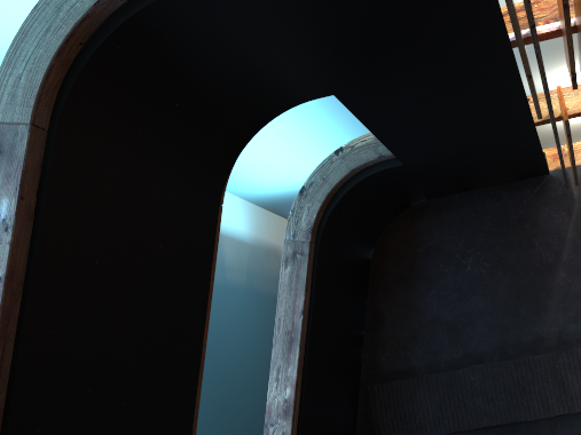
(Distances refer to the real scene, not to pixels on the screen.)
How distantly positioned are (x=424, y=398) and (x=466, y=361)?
16.9 inches

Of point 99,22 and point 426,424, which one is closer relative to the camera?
point 99,22

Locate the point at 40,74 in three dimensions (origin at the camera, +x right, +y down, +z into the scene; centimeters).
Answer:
(-83, -48, 336)

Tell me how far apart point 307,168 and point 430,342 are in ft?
5.81

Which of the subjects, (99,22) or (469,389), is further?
(469,389)

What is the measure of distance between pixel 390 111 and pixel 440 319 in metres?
2.97

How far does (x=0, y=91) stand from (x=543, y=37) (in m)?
2.49

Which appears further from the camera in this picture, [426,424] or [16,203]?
[426,424]

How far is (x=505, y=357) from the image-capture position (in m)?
7.61

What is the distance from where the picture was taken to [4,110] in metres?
3.38

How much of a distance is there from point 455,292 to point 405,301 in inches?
15.8

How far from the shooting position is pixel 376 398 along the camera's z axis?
783cm

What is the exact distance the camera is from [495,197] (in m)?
7.79

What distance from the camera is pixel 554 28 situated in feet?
14.8

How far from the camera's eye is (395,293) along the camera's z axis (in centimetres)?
792

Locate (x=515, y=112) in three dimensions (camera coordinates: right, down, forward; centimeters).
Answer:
(127, -59, 562)

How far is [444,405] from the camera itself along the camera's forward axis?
25.2ft

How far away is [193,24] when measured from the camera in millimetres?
3661

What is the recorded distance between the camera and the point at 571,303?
296 inches

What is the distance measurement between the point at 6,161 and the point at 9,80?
278 millimetres

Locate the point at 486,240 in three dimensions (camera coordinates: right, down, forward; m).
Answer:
(1.52, 0.18, 7.77)
